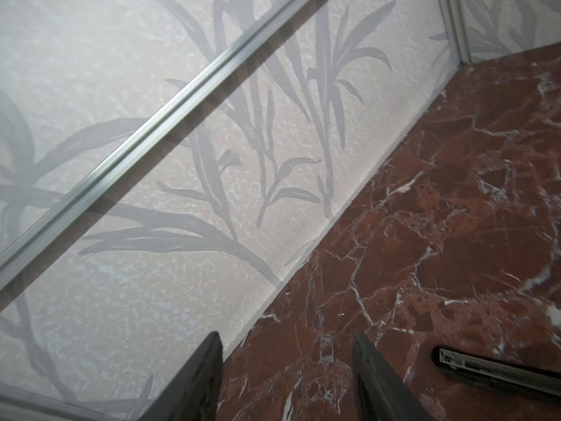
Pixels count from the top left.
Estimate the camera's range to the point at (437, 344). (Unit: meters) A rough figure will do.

0.30 meters.

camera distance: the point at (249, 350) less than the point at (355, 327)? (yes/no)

no

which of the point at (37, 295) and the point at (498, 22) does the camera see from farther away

Looks like the point at (498, 22).

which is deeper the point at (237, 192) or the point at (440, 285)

My answer is the point at (237, 192).

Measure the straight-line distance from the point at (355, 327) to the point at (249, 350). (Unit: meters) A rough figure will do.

Close to 0.23 meters.

